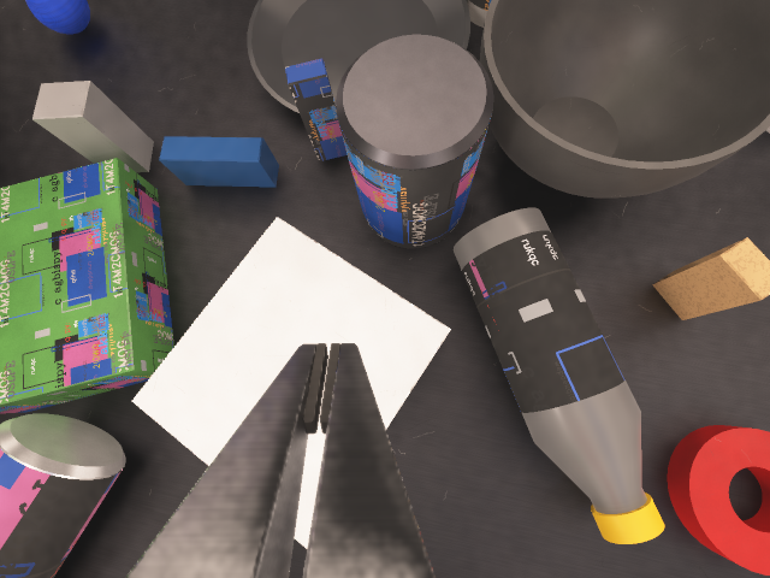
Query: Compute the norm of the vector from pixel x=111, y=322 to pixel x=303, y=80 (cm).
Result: 18.1
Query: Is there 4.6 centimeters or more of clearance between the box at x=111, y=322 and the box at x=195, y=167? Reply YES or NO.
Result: NO
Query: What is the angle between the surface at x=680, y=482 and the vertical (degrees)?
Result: 0
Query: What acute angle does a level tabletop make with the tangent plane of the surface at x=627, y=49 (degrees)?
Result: 50
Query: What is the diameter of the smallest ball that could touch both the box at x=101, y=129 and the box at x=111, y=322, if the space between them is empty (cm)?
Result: 1.7
